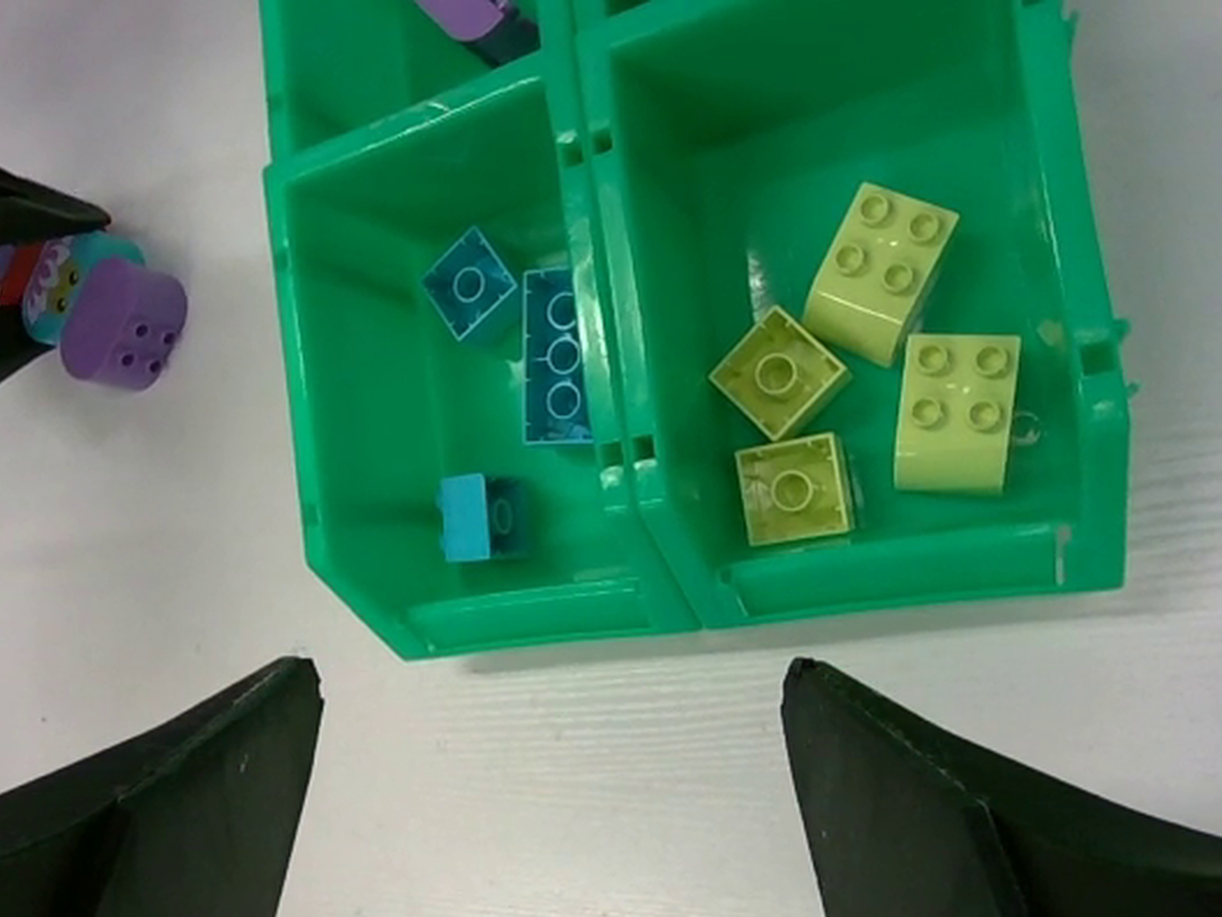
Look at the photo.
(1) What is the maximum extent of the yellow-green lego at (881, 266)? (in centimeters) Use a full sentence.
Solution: Measured along its longest side, the yellow-green lego at (881, 266) is about 4.7 cm.
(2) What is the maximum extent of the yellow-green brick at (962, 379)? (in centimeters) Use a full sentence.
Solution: Measured along its longest side, the yellow-green brick at (962, 379) is about 4.6 cm.
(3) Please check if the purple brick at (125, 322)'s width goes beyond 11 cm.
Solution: No.
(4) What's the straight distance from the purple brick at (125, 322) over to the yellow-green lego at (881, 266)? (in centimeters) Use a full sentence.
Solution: The 3D distance between the purple brick at (125, 322) and the yellow-green lego at (881, 266) comes to 33.4 cm.
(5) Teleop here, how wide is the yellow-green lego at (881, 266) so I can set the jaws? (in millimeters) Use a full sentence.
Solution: The physical width of the yellow-green lego at (881, 266) comes out to 32 mm.
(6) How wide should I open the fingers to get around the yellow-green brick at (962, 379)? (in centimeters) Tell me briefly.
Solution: The yellow-green brick at (962, 379) measures 3.0 cm across.
